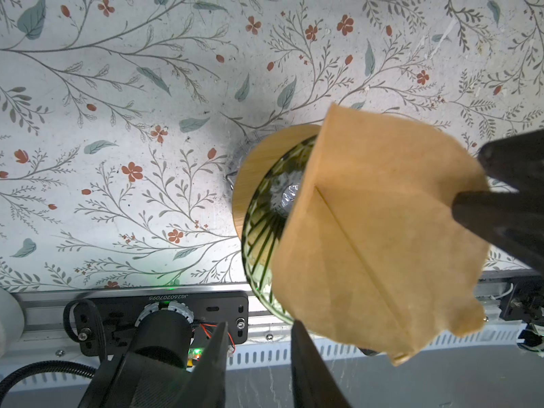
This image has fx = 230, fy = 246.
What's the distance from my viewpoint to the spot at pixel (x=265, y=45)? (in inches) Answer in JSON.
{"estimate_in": 8.8}
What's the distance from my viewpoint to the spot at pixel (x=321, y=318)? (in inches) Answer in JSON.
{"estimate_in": 4.2}
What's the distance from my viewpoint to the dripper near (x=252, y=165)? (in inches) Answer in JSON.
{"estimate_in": 5.7}
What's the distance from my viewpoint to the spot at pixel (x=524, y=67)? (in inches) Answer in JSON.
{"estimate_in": 11.3}
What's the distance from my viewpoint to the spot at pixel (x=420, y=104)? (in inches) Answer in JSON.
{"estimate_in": 10.8}
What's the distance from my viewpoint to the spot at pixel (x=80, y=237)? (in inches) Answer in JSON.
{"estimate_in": 9.2}
